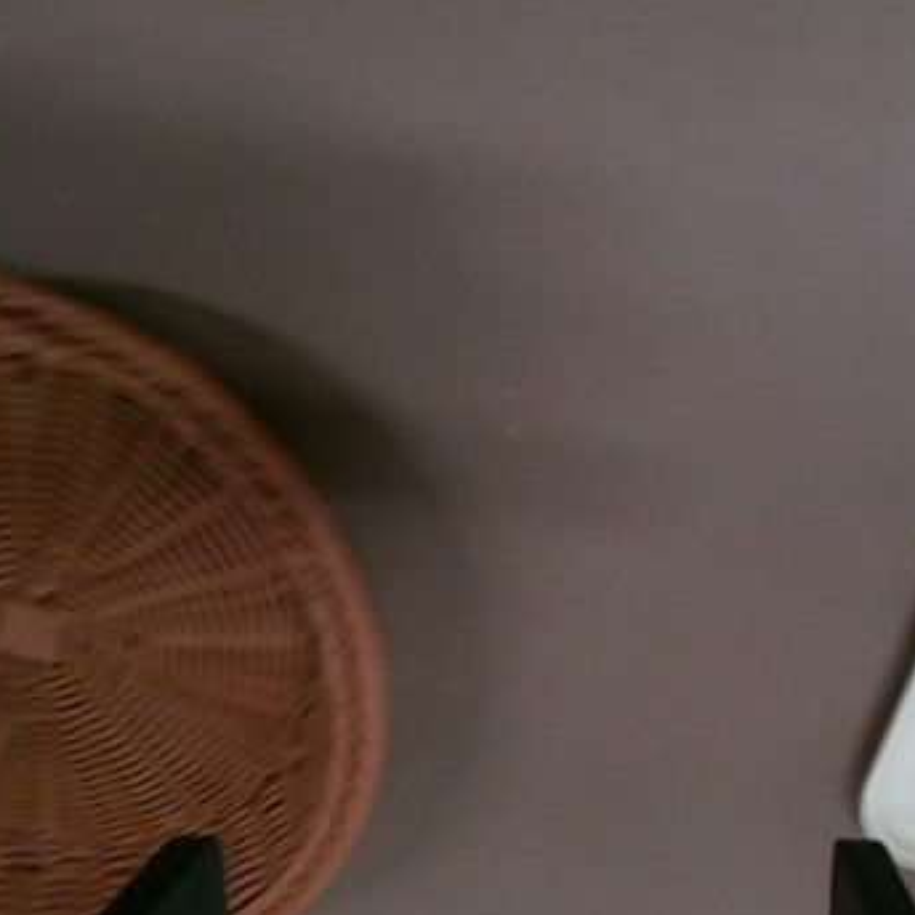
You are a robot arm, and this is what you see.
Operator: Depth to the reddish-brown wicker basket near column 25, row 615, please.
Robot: Approximately 410 mm
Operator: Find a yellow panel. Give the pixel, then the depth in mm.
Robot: Yellow panel not visible
